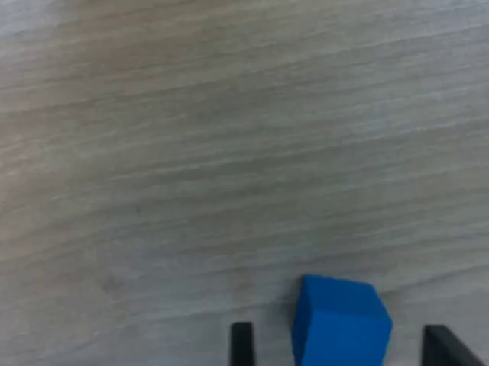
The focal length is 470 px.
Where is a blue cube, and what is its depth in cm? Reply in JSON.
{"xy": [344, 323], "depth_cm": 14.6}
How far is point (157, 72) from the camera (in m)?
0.15
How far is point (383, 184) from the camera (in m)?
0.16
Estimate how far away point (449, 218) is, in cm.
16.5
